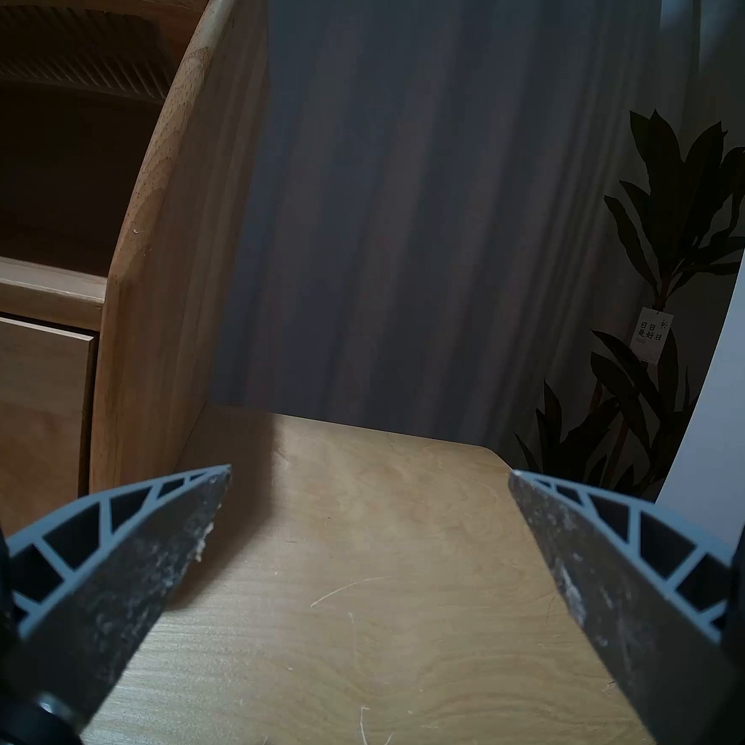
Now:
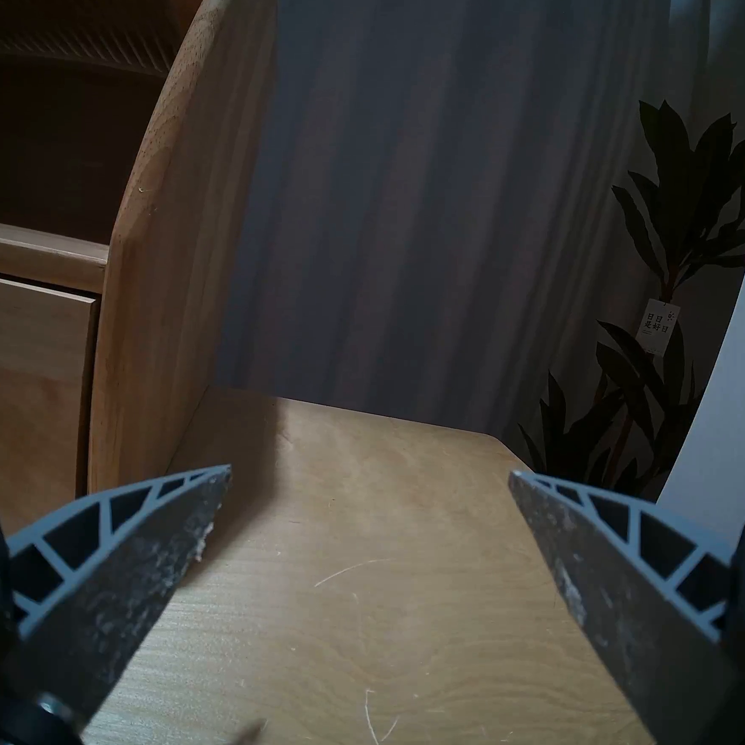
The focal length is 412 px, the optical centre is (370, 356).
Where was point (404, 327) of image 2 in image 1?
[400, 339]
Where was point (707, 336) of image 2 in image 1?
[700, 343]
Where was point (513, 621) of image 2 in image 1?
[507, 637]
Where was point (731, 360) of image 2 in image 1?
[723, 370]
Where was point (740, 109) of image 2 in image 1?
[730, 115]
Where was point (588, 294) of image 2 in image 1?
[582, 303]
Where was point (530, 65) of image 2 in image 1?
[521, 77]
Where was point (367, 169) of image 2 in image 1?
[361, 184]
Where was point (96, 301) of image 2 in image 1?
[94, 339]
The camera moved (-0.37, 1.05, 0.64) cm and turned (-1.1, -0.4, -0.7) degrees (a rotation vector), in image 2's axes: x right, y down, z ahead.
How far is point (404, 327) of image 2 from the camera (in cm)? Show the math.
In image 1: (400, 339)
Lens distortion: small
Corrected for the turn = (400, 339) rotated by (1.1, 0.4, 0.7) degrees = (403, 331)
Shift in y = 331 - 327 = 4 px, too small to triangulate
Depth ~ 110.9 cm
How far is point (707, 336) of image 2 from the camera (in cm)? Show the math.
In image 1: (700, 343)
Lens distortion: too large to triangulate
Depth ~ 96.7 cm
